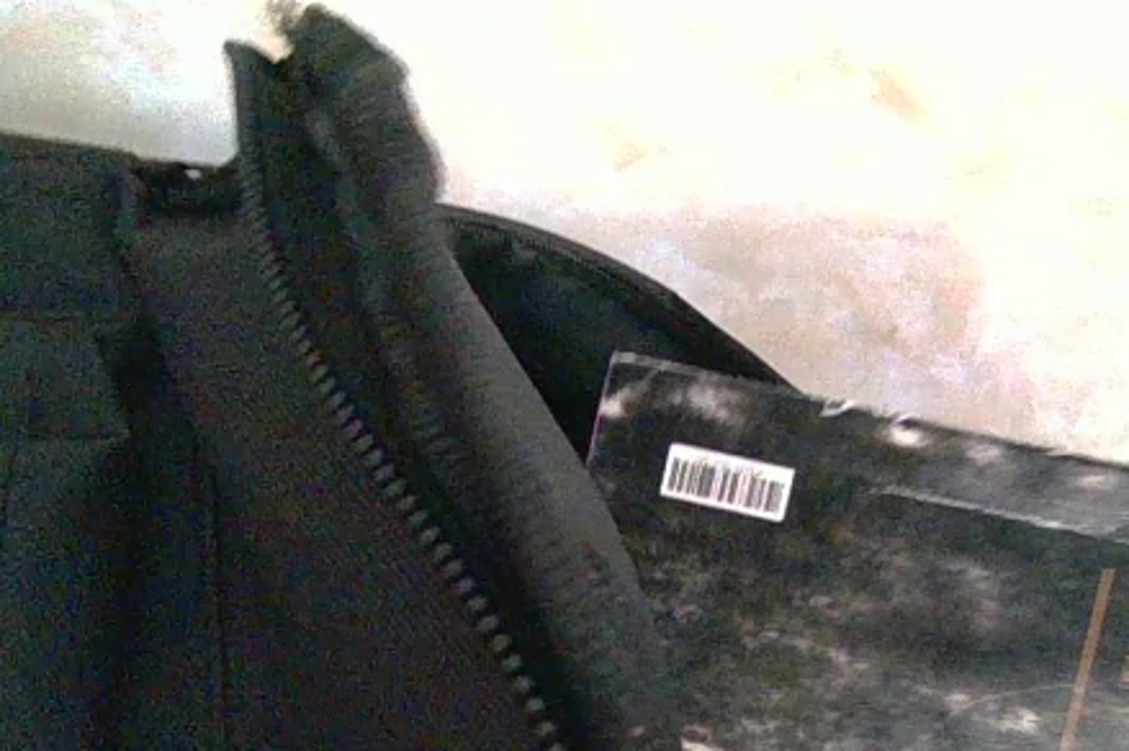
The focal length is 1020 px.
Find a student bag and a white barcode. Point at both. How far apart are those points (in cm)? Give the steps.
Student bag: at (9, 569), depth ~ 26.2 cm
White barcode: at (723, 482), depth ~ 20.1 cm
Offset across the image ~ 18.4 cm
Depth offset = 26.2 - 20.1 = 6.1 cm
Distance = sqrt(offset across the image**2 + depth offset**2) = sqrt(18.4**2 + 6.1**2) = 19.4 cm
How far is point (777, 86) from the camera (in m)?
0.471
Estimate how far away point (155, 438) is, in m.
0.290
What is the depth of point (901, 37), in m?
0.511
